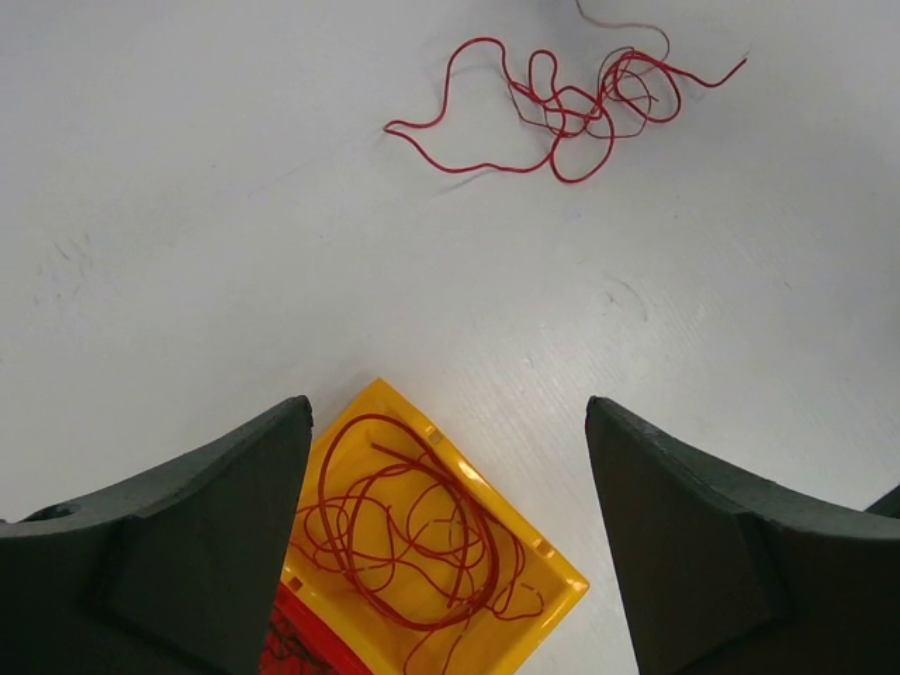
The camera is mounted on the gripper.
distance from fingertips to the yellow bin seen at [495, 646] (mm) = 235
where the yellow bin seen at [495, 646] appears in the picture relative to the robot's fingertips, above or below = below
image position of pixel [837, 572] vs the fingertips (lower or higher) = lower
